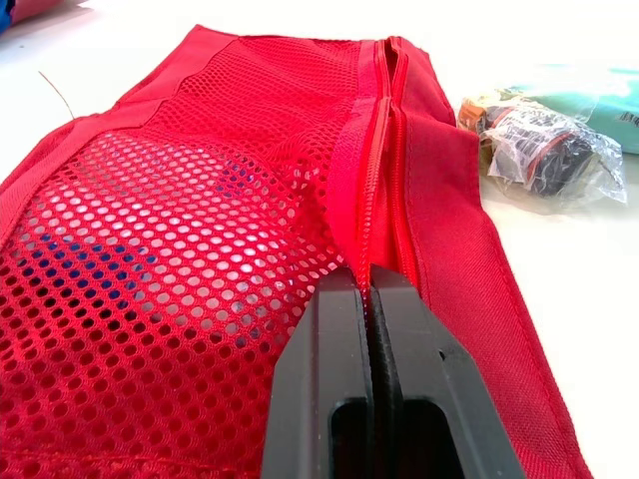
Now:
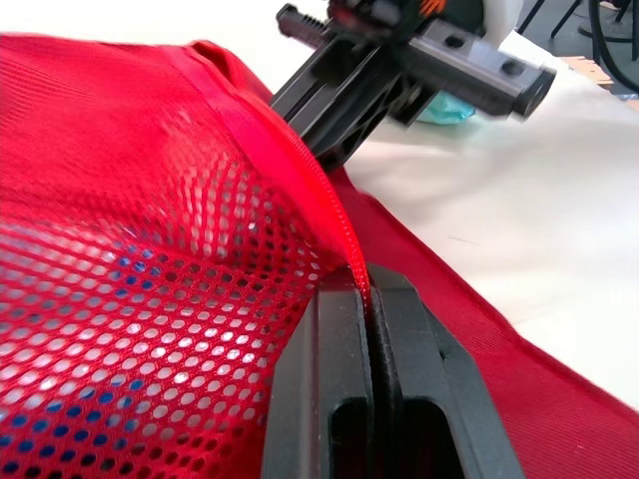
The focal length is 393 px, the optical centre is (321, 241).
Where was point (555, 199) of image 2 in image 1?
out of view
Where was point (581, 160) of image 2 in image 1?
out of view
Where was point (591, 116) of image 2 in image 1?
out of view
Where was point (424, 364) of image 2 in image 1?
on the gripper
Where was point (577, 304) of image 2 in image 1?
out of view
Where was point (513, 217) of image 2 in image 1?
out of view
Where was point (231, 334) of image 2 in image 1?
hidden
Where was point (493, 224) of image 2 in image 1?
out of view
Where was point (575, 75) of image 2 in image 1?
out of view
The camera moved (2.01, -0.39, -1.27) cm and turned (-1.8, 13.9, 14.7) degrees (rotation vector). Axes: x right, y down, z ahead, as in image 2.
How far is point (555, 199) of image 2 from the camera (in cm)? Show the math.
Match in image 1: out of view, so can't triangulate
Depth by eye ~ 16.7 cm
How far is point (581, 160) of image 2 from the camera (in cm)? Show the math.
Match in image 1: out of view, so can't triangulate
Depth by eye ~ 18.8 cm
